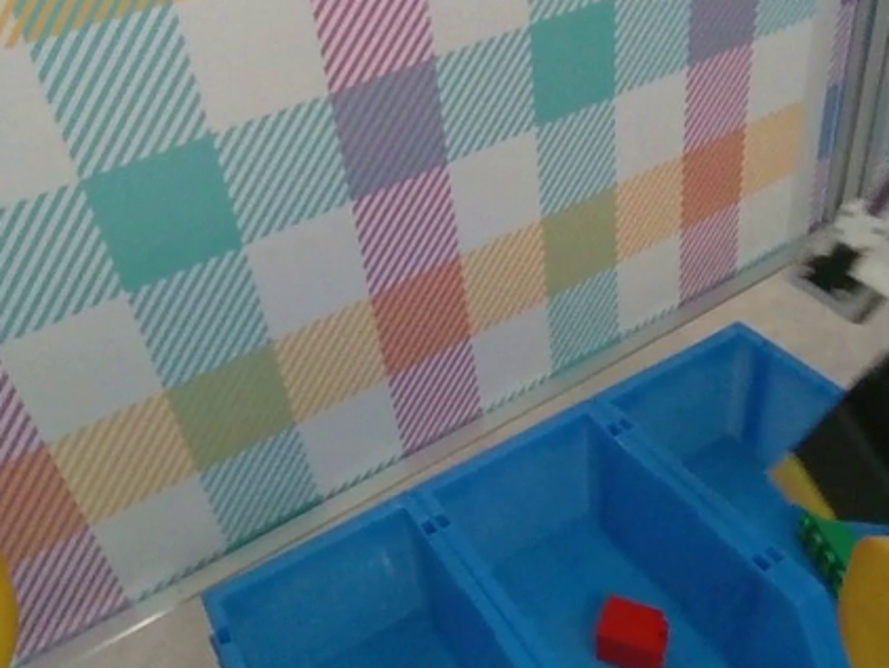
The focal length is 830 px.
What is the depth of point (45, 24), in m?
0.46
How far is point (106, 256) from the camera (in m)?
0.54
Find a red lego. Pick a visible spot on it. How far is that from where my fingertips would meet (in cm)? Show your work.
Where the fingertips would meet: at (424, 587), depth ≈ 9.3 cm
Red lego: at (633, 631), depth ≈ 54.6 cm
Forward = object depth − fingertip depth = 54.6 − 9.3 = 45.3 cm
Right of the fingertips ≈ 14.2 cm
Down from the fingertips ≈ 20.2 cm
Distance = √(forward² + right² + down²) = √(45.3² + 14.2² + 20.2²) = 51.6 cm
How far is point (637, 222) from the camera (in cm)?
80.8
